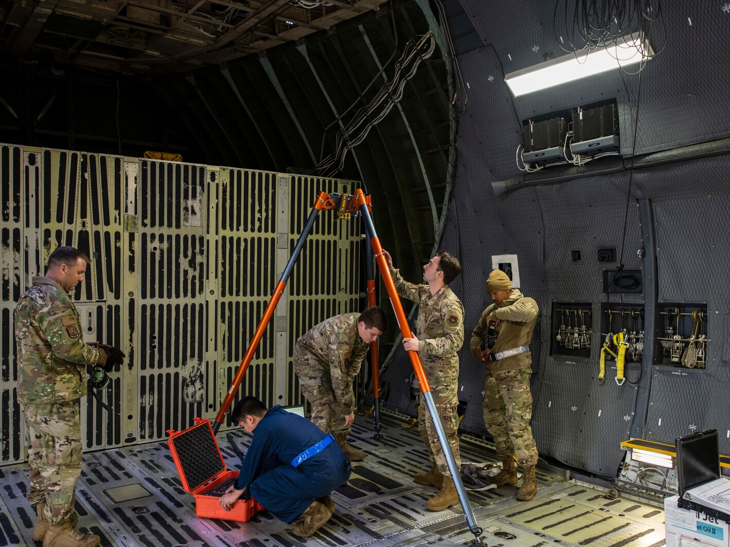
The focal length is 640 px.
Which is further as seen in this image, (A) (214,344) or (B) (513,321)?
(A) (214,344)

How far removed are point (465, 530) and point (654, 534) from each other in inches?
52.7

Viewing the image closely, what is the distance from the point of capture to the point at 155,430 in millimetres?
6625

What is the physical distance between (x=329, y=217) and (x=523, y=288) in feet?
8.62

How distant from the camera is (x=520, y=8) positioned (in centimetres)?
556

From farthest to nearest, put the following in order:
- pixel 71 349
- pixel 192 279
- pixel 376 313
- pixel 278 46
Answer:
pixel 278 46 → pixel 192 279 → pixel 376 313 → pixel 71 349

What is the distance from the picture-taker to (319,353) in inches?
228

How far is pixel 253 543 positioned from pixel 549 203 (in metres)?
3.94

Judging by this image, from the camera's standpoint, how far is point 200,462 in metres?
5.35

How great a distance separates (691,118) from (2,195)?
588 centimetres

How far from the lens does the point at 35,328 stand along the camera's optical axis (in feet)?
13.8

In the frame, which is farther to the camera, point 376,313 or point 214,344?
point 214,344

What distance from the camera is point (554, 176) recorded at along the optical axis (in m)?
5.85

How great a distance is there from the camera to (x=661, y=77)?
4.97 metres

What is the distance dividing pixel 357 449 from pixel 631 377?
269 cm

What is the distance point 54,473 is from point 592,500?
403cm

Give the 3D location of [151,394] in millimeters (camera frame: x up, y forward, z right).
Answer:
(-1240, 6596, -2176)

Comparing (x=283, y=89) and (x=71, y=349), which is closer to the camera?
(x=71, y=349)

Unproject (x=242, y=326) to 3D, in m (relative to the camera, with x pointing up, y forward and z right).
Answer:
(-0.60, 7.18, -1.37)

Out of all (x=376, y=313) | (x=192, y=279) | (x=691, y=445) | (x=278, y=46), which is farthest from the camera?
(x=278, y=46)

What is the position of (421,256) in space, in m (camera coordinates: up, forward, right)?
(0.20, 7.77, 0.70)

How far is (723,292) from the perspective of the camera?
4.92m

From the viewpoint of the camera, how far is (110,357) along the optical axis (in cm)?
468
